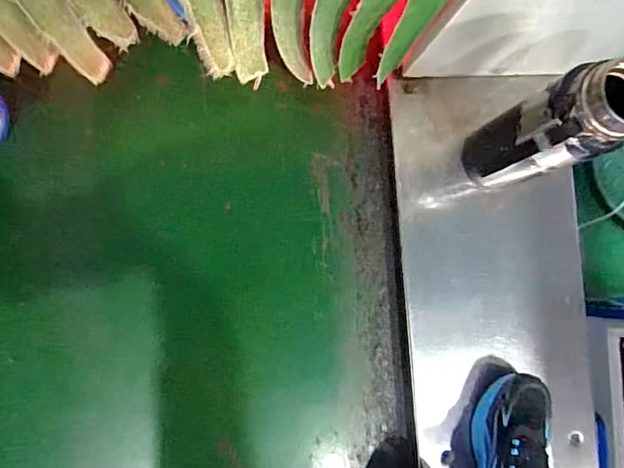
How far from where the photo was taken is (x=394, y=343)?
0.619 m

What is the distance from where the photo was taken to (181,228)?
1.931 ft

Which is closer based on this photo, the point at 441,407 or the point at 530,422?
the point at 530,422

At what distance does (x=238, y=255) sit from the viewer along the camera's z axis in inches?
23.73

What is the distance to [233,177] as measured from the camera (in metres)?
0.610

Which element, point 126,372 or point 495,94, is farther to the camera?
point 495,94

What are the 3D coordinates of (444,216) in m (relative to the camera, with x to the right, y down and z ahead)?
(0.164, -0.022, 0.617)

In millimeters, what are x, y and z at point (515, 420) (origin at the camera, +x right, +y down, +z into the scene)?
(230, 212, 554)

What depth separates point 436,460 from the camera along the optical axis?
593 millimetres

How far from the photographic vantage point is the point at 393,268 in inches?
24.60

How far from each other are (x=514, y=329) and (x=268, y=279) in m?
0.318

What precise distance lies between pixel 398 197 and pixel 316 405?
278 mm

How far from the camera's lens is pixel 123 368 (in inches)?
22.45

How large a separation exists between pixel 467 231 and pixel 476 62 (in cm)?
20.1

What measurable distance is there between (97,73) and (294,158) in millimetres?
238

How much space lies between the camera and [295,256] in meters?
0.606

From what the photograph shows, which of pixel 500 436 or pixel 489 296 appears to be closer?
pixel 500 436

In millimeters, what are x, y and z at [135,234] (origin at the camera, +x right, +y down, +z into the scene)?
(-207, 1, 573)

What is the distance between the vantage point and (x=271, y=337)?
0.593 m

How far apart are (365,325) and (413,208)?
15.8 cm

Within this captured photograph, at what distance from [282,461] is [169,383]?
0.166 meters
